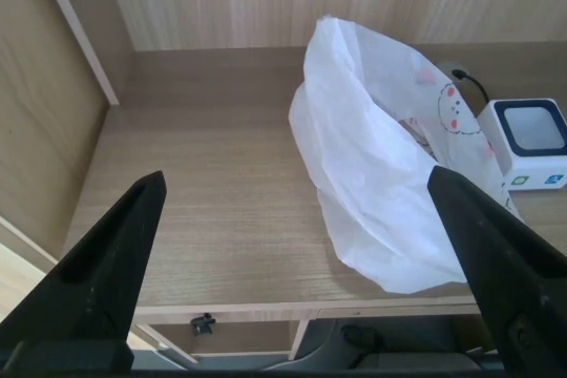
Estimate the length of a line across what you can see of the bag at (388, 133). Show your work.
True size ≈ 31.0 cm
Opposite edges: (346, 21), (445, 283)
Size in the image = √((445 - 346)² + (283 - 21)²) = 280 px
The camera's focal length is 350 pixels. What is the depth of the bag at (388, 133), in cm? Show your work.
Distance = focal length × true size / size in the image = 350 × 31.0 / 280 = 38.8 cm
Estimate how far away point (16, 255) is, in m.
0.411
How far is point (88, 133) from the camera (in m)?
0.518
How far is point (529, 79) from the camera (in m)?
0.601
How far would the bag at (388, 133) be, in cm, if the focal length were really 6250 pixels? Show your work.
Distance = focal length × true size / size in the image = 6250 × 31.0 / 280 = 692.0 cm
